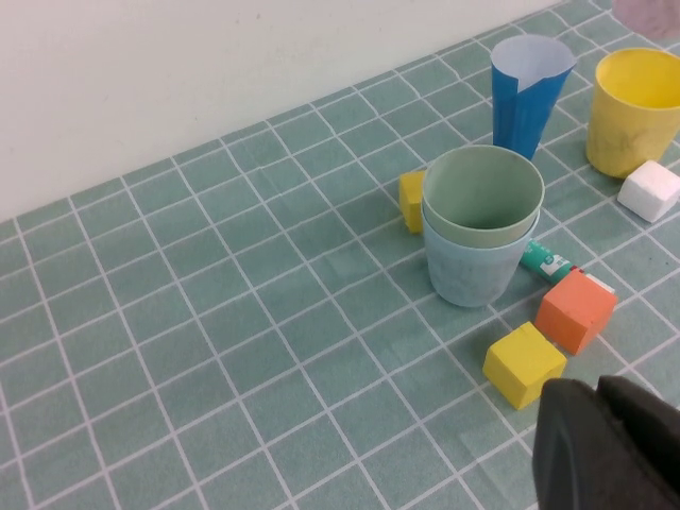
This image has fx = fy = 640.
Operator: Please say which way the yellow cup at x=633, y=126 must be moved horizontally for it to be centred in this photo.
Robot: left
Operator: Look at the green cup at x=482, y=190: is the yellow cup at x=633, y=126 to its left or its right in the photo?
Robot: right
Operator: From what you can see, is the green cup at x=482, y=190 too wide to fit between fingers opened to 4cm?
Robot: yes
